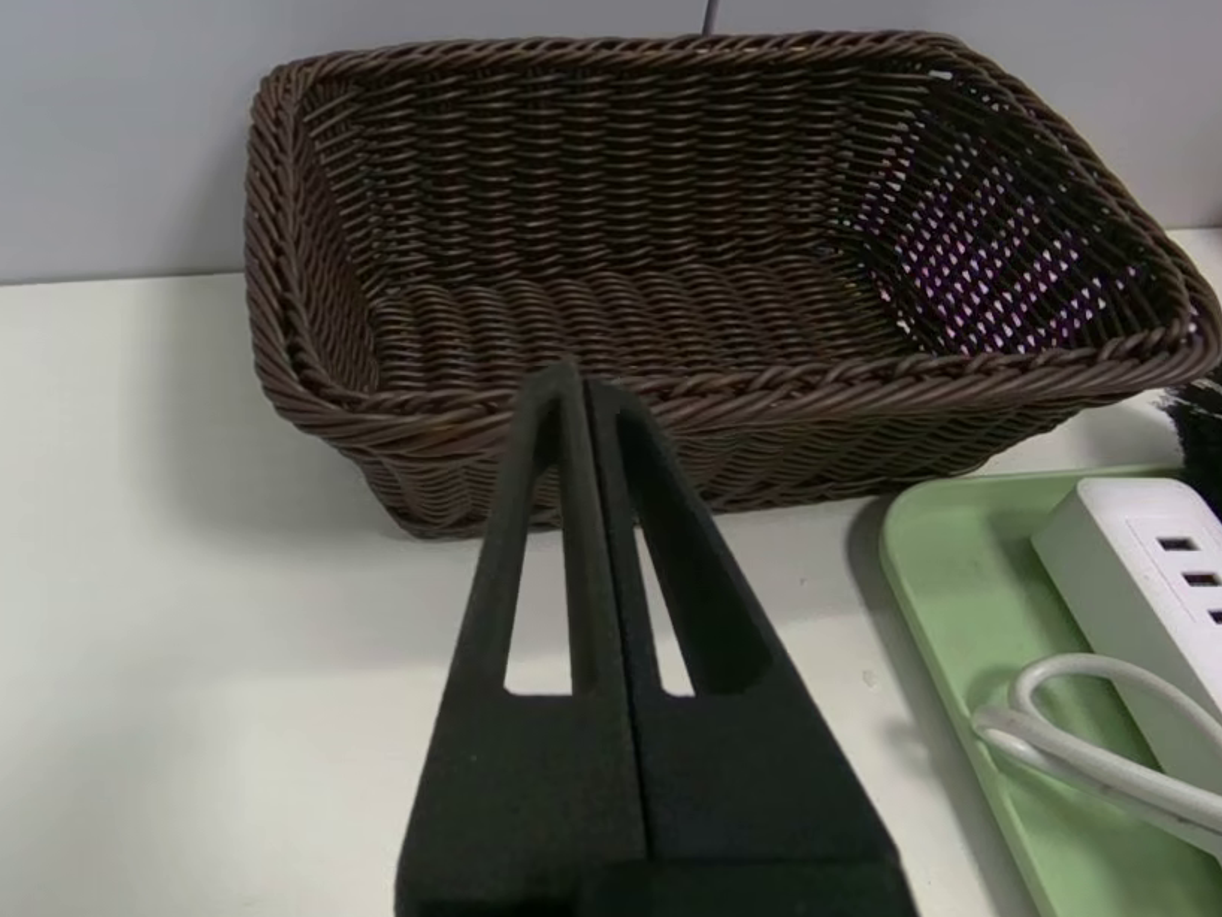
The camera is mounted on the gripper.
To drag the power strip toward the centre of the photo, which way should it be pulled, right or left?
left

To centre the power strip by trimming the frame, which side should I trim, left or right?
left

